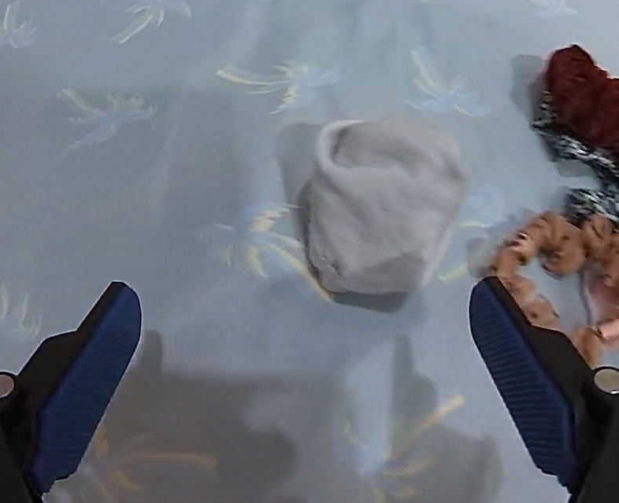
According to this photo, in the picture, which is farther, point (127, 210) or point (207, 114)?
point (207, 114)

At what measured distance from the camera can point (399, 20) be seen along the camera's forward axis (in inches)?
9.72

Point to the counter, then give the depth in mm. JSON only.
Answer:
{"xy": [58, 127], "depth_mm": 203}

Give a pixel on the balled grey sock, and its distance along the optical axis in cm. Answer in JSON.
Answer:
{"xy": [378, 206], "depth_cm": 14.6}

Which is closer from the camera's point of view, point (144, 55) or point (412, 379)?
point (412, 379)

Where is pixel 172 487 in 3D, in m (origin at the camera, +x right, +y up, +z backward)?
(-0.047, -0.085, -0.152)

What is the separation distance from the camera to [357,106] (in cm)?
21.9

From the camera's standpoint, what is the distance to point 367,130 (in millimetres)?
149

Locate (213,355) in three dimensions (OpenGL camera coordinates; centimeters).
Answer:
(-3.4, -3.9, -17.2)

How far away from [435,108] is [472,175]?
4.0 cm

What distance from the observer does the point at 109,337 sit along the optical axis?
0.099 meters

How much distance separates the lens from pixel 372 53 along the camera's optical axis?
9.24 inches

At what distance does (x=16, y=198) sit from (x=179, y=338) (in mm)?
99

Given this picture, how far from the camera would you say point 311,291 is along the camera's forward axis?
0.184m

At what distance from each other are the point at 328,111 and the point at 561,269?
0.127 metres

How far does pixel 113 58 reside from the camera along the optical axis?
0.729ft

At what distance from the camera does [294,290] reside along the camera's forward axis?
183 millimetres

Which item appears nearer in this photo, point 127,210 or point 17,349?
point 17,349

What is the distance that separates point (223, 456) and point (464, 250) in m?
0.124
